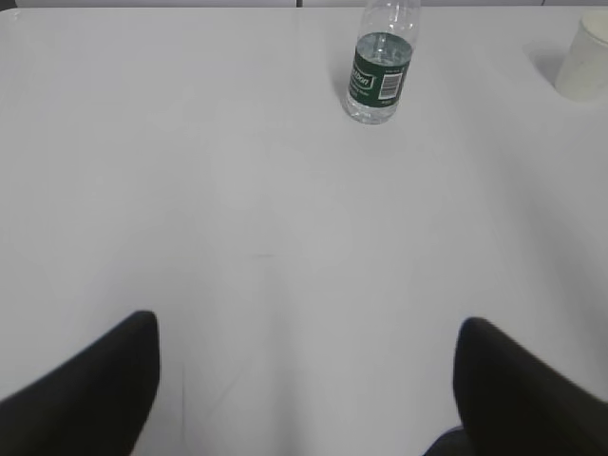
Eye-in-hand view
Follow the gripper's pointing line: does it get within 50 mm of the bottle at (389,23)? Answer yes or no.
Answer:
No
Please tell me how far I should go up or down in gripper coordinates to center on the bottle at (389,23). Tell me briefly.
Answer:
Move the gripper 80 mm up.
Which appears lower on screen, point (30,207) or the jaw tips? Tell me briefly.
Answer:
In the image, the jaw tips appear lower than point (30,207).
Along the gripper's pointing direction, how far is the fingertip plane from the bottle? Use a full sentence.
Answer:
The axial distance from the jaws to the bottle is 366 mm.
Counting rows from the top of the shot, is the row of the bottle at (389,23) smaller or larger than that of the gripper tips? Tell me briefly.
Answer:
The row number is smaller for the bottle at (389,23).
